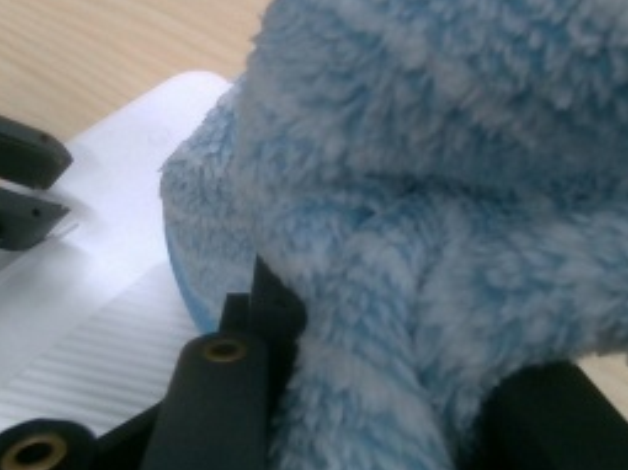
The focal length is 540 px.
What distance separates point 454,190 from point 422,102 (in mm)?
14

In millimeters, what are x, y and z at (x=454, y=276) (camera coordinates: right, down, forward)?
(19, 6, 72)

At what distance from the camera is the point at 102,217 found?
0.196 metres

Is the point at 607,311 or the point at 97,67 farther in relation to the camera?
the point at 97,67

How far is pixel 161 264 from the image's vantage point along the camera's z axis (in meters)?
0.185

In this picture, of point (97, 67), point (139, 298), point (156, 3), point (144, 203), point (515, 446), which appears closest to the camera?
point (515, 446)

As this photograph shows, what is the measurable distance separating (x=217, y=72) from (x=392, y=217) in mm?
211

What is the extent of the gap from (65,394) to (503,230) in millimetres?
139

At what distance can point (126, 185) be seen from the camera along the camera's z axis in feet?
0.673

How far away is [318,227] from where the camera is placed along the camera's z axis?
7.8 centimetres

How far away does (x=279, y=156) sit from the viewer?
0.258 feet

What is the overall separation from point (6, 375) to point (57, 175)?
2.86 inches

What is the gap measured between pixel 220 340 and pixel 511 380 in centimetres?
4.0

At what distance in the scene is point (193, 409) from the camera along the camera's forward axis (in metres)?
0.062

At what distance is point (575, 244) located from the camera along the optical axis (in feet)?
0.228

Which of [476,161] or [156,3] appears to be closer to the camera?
[476,161]

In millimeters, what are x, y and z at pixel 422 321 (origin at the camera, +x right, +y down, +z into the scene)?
(14, 11, 71)

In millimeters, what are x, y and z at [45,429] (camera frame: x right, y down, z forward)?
(-32, 23, 63)

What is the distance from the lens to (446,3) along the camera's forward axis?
63 millimetres

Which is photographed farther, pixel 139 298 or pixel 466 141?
pixel 139 298

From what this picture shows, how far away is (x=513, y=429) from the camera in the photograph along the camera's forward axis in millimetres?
64

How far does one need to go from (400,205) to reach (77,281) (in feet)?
0.460

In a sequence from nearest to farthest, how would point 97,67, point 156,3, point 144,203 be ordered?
point 144,203 < point 97,67 < point 156,3
